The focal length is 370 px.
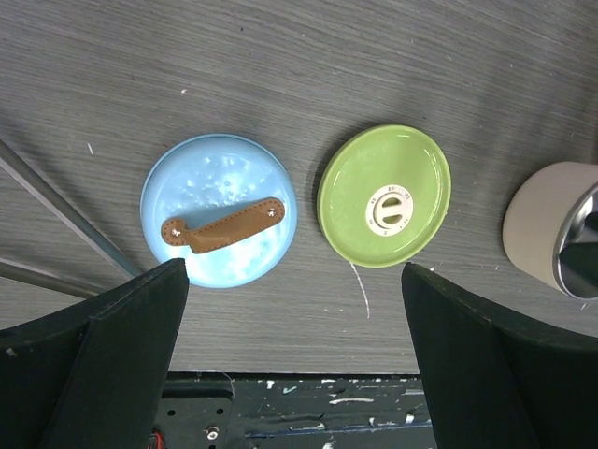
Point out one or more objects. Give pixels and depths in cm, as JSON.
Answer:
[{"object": "lids", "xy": [219, 209], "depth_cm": 24.1}]

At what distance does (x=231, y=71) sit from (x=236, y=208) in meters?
0.09

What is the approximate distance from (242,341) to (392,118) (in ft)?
0.72

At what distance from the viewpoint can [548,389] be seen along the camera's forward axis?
0.06 metres

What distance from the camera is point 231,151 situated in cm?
23.6

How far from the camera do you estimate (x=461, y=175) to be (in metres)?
0.32

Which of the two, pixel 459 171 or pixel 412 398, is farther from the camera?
pixel 412 398

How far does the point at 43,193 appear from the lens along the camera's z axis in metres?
0.22

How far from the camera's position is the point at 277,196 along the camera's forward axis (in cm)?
25.3

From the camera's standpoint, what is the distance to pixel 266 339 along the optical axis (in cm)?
31.5

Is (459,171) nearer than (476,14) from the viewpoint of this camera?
No

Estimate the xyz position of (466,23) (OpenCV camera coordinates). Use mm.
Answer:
(128, -154, 277)

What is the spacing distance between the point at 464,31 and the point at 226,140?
0.662 ft

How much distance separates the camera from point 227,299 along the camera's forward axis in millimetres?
293

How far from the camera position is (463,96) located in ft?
0.97

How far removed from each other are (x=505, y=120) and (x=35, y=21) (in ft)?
1.14

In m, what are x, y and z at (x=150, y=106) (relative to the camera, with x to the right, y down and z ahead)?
(-0.095, -0.077, 0.234)

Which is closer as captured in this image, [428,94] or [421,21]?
[421,21]
